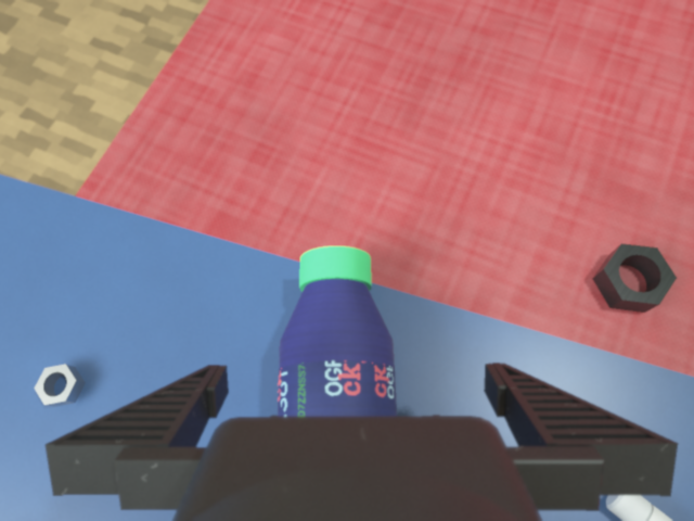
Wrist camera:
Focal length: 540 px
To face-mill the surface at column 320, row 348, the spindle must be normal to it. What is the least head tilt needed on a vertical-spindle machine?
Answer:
11°.
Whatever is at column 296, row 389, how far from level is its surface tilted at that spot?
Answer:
36°.
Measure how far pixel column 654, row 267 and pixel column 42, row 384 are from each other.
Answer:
0.27 m.
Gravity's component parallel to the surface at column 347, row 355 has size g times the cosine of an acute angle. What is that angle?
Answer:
76°.
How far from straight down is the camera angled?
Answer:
21°.
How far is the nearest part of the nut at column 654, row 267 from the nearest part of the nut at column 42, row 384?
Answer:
0.23 m.
